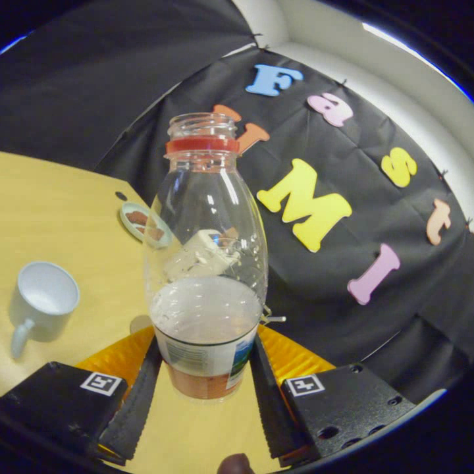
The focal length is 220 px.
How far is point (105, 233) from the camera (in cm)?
56.2
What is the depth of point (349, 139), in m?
0.741
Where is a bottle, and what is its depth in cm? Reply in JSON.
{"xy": [203, 231], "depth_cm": 8.4}
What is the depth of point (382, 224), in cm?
70.5
